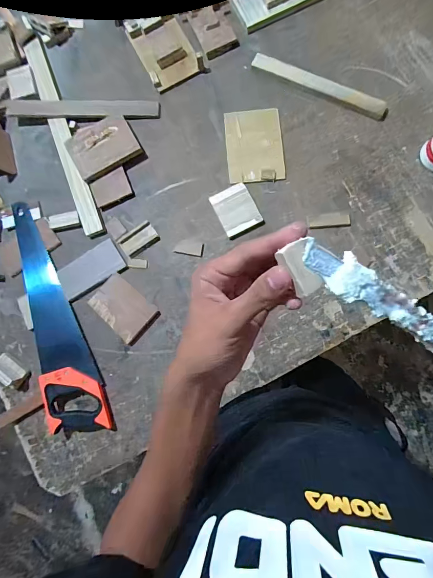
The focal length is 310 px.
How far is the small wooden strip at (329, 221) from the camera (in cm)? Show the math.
Opposite edges: (307, 222), (350, 218)
True size: about 9.3 cm
Size in pixels = sqrt((350 - 307)^2 + (222 - 218)^2) = 43 px
Distance = focal length * true size / size in pixels = 310 * 9.3 / 43 = 67.0 cm
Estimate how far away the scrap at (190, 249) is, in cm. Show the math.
Opposite edges: (173, 249), (203, 253)
True size: about 6.7 cm
Size in pixels = sqrt((203 - 173)^2 + (253 - 249)^2) = 30 px
Distance = focal length * true size / size in pixels = 310 * 6.7 / 30 = 69.2 cm
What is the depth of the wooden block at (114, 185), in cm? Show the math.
Opposite edges: (93, 198), (130, 181)
True size: about 9.0 cm
Size in pixels = sqrt((130 - 93)^2 + (198 - 181)^2) = 41 px
Distance = focal length * true size / size in pixels = 310 * 9.0 / 41 = 68.0 cm
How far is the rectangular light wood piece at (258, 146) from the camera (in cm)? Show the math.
Opposite edges: (251, 110), (258, 182)
True size: about 16.4 cm
Size in pixels = sqrt((258 - 251)^2 + (182 - 110)^2) = 72 px
Distance = focal length * true size / size in pixels = 310 * 16.4 / 72 = 70.6 cm
